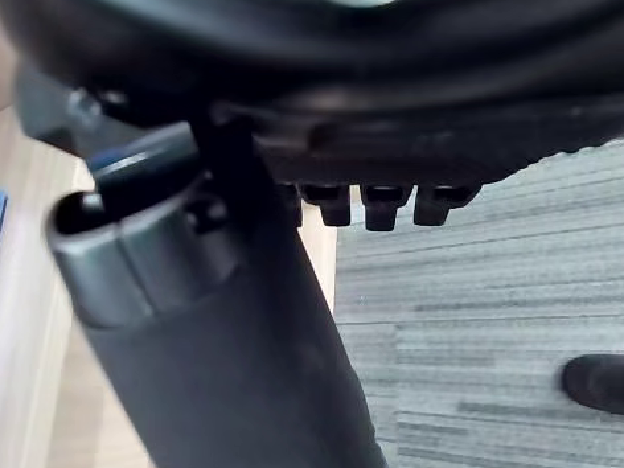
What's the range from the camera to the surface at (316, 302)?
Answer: The surface at (316, 302) appears at a camera distance of 6.2 centimetres.
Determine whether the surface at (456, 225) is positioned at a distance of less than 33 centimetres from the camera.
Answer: nope
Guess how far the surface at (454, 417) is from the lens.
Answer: Seen from the camera, the surface at (454, 417) lies at a depth of 55.4 centimetres.
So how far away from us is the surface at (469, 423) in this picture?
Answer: The range from the camera to the surface at (469, 423) is 54.1 centimetres.
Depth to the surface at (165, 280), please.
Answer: In this image, the depth of the surface at (165, 280) is roughly 4.7 centimetres.
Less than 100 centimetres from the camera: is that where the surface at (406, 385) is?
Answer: yep
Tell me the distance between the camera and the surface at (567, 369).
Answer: In this image, the depth of the surface at (567, 369) is roughly 49.3 centimetres.
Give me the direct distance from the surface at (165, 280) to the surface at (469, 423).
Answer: As the crow flies, the surface at (165, 280) to the surface at (469, 423) is 61.0 centimetres.
